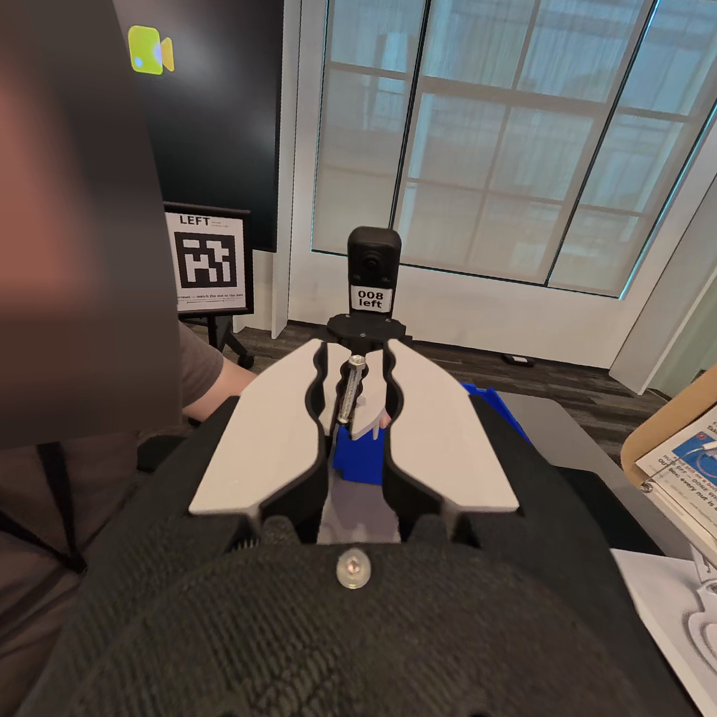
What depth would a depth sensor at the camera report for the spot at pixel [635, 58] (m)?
2.20m
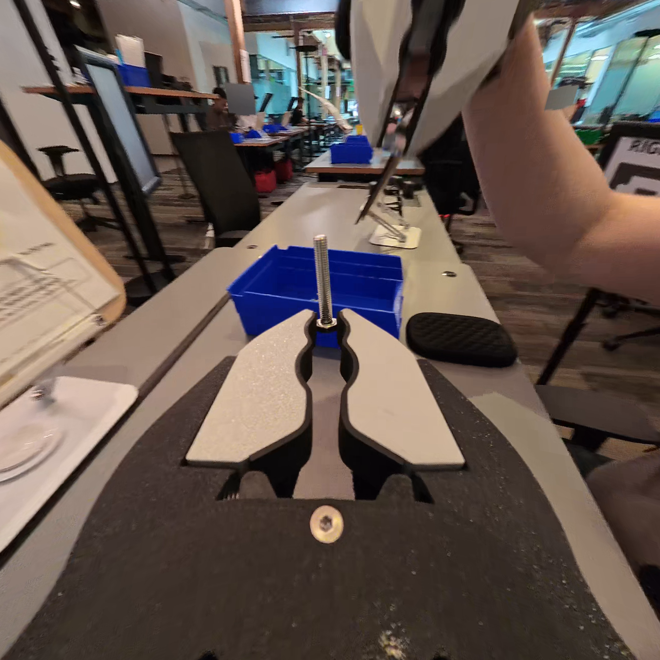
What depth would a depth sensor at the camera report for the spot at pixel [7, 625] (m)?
0.23m
